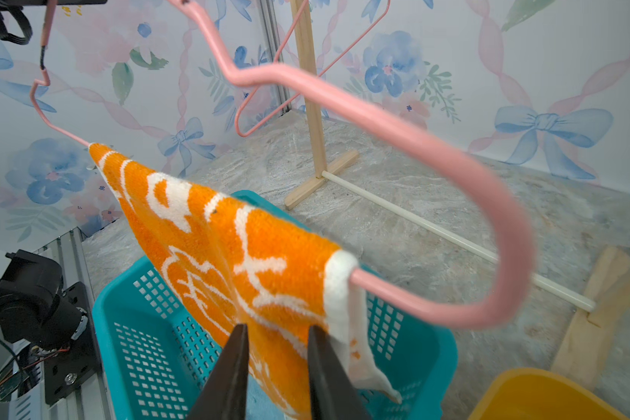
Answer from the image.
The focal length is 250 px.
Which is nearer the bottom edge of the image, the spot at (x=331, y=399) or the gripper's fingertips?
The spot at (x=331, y=399)

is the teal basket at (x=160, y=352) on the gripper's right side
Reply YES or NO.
NO

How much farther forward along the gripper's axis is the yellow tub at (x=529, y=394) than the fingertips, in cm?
7.4 cm

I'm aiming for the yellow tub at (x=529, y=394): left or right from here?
Right

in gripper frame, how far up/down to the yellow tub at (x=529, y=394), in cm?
Down: 17.5 cm

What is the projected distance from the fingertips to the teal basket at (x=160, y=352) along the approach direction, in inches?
6.3 in

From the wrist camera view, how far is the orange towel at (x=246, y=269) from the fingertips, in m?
0.029 m

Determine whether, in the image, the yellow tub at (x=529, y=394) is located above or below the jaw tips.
Below

